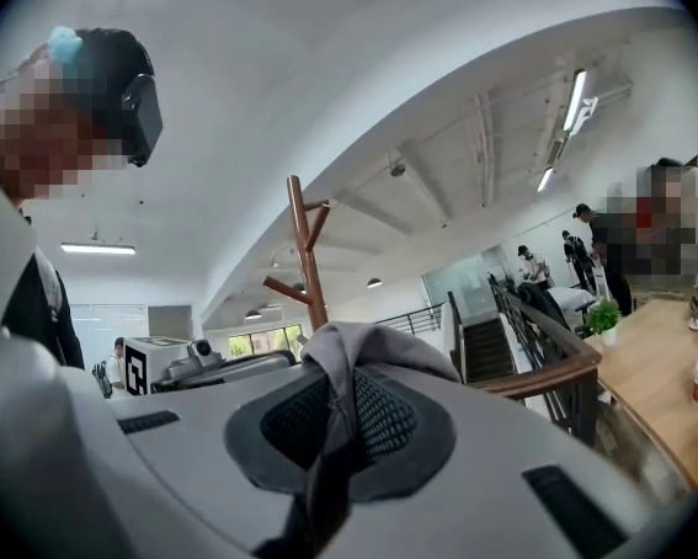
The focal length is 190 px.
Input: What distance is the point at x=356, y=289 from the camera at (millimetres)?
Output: Somewhere near 6147 mm.
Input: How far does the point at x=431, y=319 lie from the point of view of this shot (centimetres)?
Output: 524.4 cm, roughly.
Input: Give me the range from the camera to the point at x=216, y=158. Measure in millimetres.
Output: Looks like 1857 mm.
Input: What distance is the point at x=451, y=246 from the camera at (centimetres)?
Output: I'd say 475.5 cm.
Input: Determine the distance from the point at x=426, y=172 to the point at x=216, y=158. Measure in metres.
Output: Straight line: 3.267 m.
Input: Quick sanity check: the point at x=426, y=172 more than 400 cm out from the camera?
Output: No
